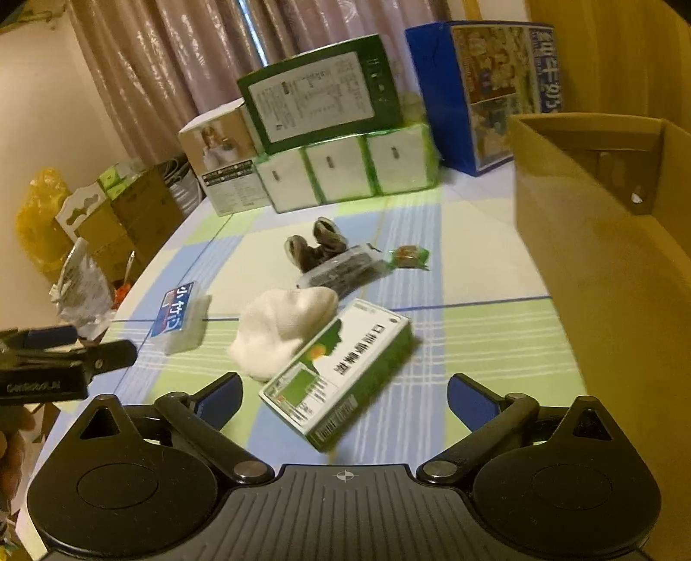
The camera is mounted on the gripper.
What depth would a depth sensor at the camera report for the blue-labelled pack in centimeters? A rough figure will do. Tell me briefly.
=> 33 cm from the camera.
What depth would a depth sensor at the camera report for the open cardboard box at (x=605, y=268) in centimeters? A rough figure will do. Tell me briefly.
=> 13 cm from the camera.
What depth would a depth sensor at the camera report for the green-and-white box at (x=340, y=367) in centimeters? A rough figure will do. Tell me briefly.
=> 22 cm from the camera.
What depth would a depth sensor at the camera report for the white cloth in centimeters? A rough figure will do. Tell me briefly.
=> 26 cm from the camera.
What depth would a depth sensor at the camera report for the dark packet in centimeters? A rough figure will do. Tell me briefly.
=> 31 cm from the camera.
What depth would a depth sensor at the camera report for the small green-wrapped snack in centimeters? A rough figure will do. Tell me briefly.
=> 31 cm from the camera.
open gripper how much for the green-and-white box at (x=340, y=367) in centimeters? A rough figure will do. Tell me briefly.
=> About 6 cm.
